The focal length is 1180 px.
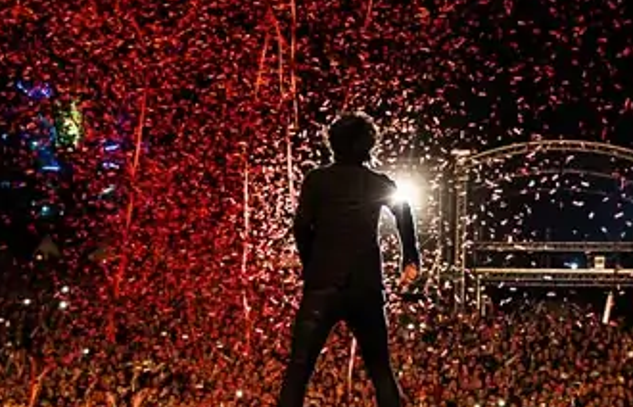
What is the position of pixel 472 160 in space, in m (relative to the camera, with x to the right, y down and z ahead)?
(3.12, -0.87, 23.73)

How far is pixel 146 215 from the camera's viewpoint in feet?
61.7

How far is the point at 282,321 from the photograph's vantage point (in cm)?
1694

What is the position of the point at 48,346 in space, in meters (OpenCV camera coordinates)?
(-3.64, 1.94, 16.15)

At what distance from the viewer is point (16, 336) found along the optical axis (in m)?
18.1

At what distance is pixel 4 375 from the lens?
571 inches

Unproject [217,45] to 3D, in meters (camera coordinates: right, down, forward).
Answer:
(-1.19, -1.91, 14.20)

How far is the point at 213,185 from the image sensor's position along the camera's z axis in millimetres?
17058

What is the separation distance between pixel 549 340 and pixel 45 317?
7954mm

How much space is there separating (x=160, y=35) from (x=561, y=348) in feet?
24.7

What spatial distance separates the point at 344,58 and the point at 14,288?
14.2 meters

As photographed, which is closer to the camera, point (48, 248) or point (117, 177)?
point (117, 177)

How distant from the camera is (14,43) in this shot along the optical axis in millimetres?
14967

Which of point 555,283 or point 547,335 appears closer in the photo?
point 547,335

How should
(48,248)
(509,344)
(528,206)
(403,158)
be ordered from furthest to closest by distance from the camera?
(48,248) → (528,206) → (403,158) → (509,344)

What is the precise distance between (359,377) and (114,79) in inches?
196

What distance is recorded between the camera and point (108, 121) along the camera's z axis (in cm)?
1591

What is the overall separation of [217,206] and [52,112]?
111 inches

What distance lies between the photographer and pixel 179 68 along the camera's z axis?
582 inches

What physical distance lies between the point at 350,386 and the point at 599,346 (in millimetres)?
6219

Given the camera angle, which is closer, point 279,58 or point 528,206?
point 279,58

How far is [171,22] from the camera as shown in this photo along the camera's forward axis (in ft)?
46.4

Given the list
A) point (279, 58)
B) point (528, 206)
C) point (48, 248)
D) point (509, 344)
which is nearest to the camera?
point (279, 58)
